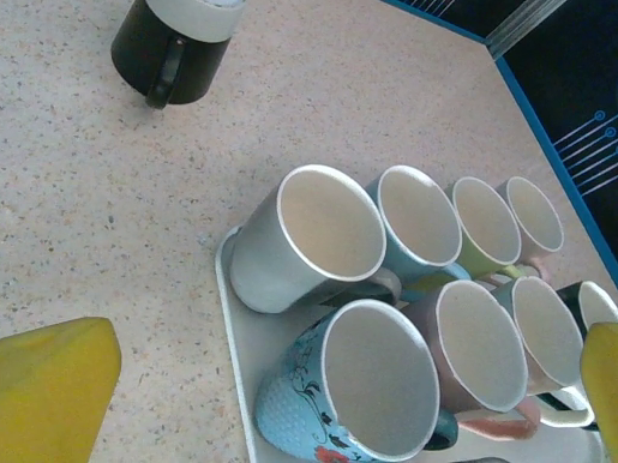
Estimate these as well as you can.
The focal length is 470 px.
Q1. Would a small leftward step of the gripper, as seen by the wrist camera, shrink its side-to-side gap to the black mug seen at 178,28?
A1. yes

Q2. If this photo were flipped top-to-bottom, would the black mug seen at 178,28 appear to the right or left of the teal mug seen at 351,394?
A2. left

